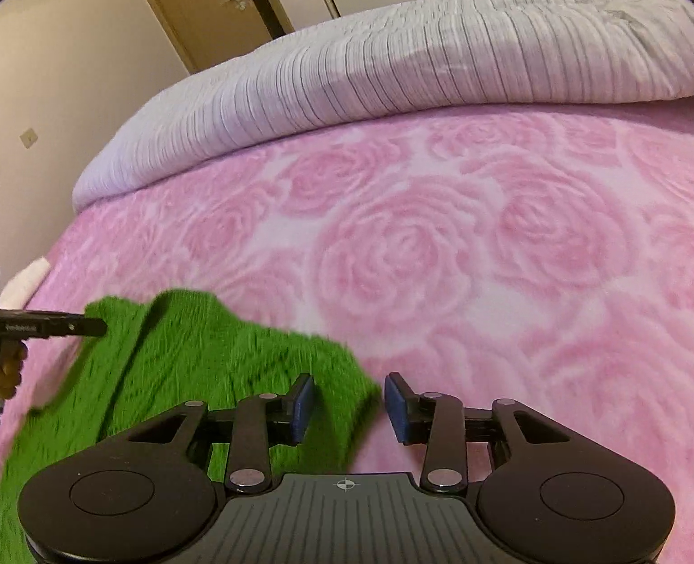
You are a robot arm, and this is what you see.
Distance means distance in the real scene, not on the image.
| line length the point at column 434, row 61 to the point at column 189, row 53 | 208.4 cm |
| farther from camera (the point at column 189, row 53 vs the point at column 220, row 164) | the point at column 189, row 53 |
| the point at column 290, row 210 observed depth | 29.6 cm |
| the point at column 577, row 346 camera depth | 13.0 cm |
